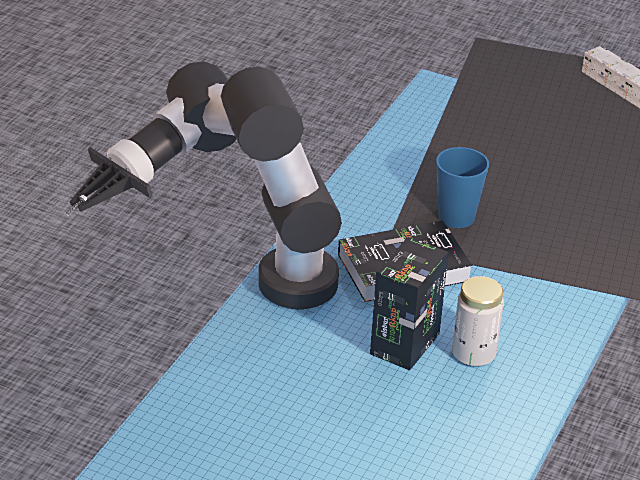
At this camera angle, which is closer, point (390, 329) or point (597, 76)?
point (390, 329)

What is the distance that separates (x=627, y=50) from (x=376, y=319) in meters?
2.14

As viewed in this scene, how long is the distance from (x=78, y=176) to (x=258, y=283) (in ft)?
4.40

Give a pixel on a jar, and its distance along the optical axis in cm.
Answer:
[478,321], 224.4 cm

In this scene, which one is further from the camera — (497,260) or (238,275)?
(238,275)

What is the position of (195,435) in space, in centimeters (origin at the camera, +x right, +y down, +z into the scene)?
(-16.7, 26.2, 217.1)

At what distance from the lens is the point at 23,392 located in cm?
310.0

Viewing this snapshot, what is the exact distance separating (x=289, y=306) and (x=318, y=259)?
0.08 meters

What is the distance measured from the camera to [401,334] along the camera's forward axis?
2.26 meters

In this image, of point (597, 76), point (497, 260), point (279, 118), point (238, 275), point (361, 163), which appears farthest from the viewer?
point (238, 275)

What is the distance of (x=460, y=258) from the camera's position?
2.44 m

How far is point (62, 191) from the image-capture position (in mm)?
3615

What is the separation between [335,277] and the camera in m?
2.40

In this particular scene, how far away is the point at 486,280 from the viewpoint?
7.425ft

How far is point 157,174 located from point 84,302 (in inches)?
18.53

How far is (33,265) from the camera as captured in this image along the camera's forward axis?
340.4 cm

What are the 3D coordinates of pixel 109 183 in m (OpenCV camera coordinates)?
(-0.290, -0.078, 2.230)

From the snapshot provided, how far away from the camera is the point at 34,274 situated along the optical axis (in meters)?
3.38
